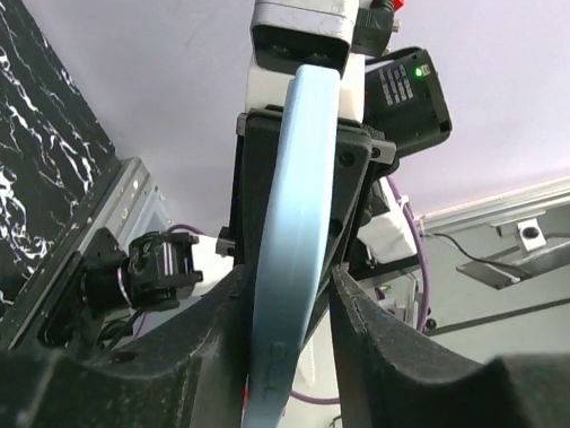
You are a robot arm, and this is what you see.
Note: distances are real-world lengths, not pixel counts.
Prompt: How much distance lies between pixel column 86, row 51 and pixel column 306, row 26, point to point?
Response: The distance is about 59.1 cm.

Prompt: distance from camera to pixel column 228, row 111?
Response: Somewhere near 71.7 cm.

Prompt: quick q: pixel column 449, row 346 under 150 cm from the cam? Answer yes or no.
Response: no

